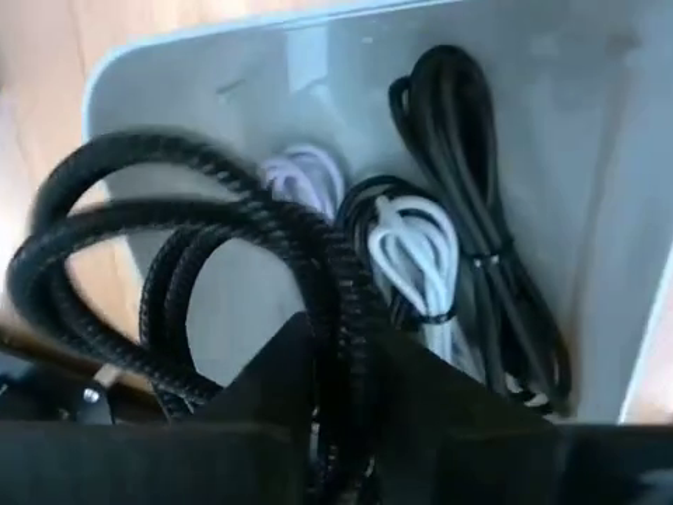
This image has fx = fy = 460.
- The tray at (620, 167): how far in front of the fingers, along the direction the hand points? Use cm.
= 6.7
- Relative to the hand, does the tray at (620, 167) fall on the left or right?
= right
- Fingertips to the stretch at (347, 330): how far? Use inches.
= 0.9
